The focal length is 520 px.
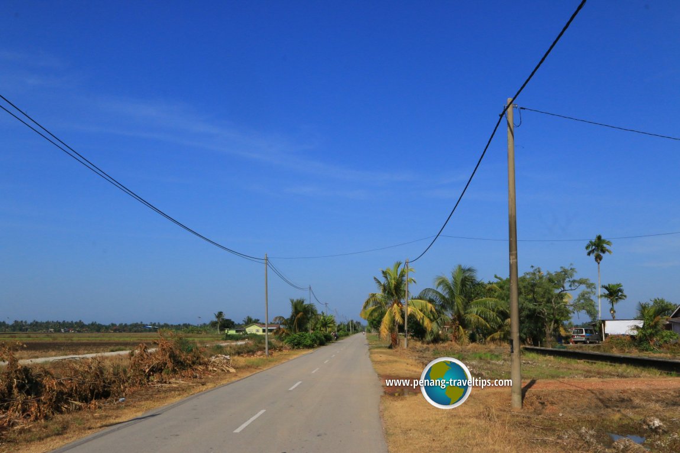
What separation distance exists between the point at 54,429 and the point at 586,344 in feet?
172

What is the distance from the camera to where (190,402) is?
14.8m

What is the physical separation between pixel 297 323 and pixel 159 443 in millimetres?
52485

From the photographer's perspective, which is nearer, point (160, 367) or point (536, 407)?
point (536, 407)

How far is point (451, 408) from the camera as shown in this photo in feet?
41.3

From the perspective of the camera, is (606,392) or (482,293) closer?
(606,392)

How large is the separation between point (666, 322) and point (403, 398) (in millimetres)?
38147

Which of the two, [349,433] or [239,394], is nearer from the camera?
[349,433]

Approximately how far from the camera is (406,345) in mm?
41719

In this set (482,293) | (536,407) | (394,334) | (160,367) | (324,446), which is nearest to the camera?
(324,446)

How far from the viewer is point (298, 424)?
10914 mm

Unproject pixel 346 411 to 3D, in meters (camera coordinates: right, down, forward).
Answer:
(0.17, 4.62, 12.89)

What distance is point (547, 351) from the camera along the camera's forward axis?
35375 mm

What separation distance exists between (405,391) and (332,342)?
6272 centimetres

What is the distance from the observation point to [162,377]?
66.4ft

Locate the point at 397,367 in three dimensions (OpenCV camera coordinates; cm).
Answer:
(301, 734, 2692)

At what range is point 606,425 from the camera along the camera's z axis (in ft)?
36.0

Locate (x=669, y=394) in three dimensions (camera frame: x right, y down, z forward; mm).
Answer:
(9322, 4774, 14625)

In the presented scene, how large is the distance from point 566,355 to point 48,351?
43925 mm

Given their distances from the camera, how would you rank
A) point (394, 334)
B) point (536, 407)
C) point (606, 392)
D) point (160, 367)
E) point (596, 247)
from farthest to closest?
point (596, 247) > point (394, 334) > point (160, 367) > point (606, 392) > point (536, 407)

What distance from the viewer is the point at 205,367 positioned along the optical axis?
80.7ft

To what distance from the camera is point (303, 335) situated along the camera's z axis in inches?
2158

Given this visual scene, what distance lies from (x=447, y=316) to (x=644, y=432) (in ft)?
126
